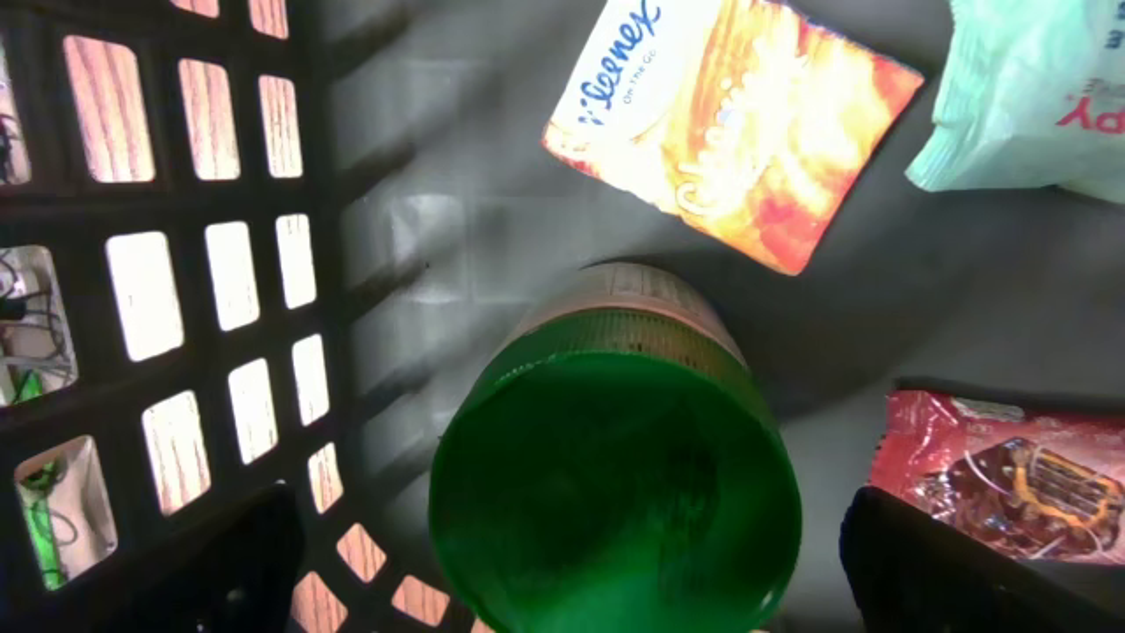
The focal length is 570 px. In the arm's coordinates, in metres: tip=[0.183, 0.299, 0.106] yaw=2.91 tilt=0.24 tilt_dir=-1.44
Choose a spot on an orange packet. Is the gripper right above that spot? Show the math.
Orange packet: pixel (728, 111)
Spot straight below the gripper: (562, 505)
Gap right in the picture ≈ 0.032 m
Gap up in the picture ≈ 0.071 m
Picture right, in the arm's axes = (cos(yaw), sin(yaw)) = (cos(2.91), sin(2.91)) = (-0.973, 0.230)
Picture up, in the arm's axes = (-sin(yaw), cos(yaw)) = (-0.230, -0.973)
Move = gap right · picture right + gap up · picture up = 0.032 · (-0.973, 0.230) + 0.071 · (-0.230, -0.973) = (-0.047, -0.062) m
Target = tip + move = (0.183, 0.299) + (-0.047, -0.062) = (0.136, 0.237) m
Distance to move = √((-0.047)² + (-0.062)²) = 0.078 m
Lined up (within 0.02 m)? 0.078 ≥ 0.02, so no
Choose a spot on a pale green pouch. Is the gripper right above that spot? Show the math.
Pale green pouch: pixel (1029, 111)
Spot straight below the gripper: (562, 505)
Gap right in the picture ≈ 0.100 m
Gap up in the picture ≈ 0.072 m
Picture right, in the arm's axes = (cos(yaw), sin(yaw)) = (cos(2.91), sin(2.91)) = (-0.973, 0.230)
Picture up, in the arm's axes = (-sin(yaw), cos(yaw)) = (-0.230, -0.973)
Move = gap right · picture right + gap up · picture up = 0.100 · (-0.973, 0.230) + 0.072 · (-0.230, -0.973) = (-0.114, -0.047) m
Target = tip + move = (0.183, 0.299) + (-0.114, -0.047) = (0.069, 0.252) m
Distance to move = √((-0.114)² + (-0.047)²) = 0.123 m
Lined up (within 0.02 m)? 0.123 ≥ 0.02, so no
